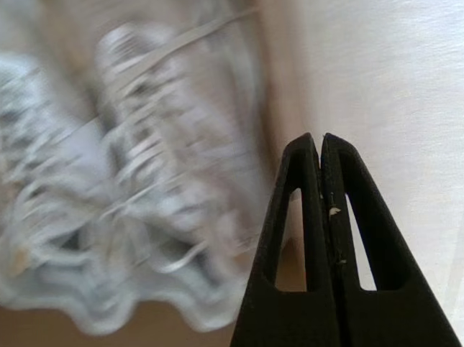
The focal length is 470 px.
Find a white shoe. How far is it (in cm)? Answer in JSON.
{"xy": [152, 7], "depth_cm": 26.2}
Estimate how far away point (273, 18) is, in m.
0.330
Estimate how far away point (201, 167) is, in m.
0.293
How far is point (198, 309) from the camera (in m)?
0.301
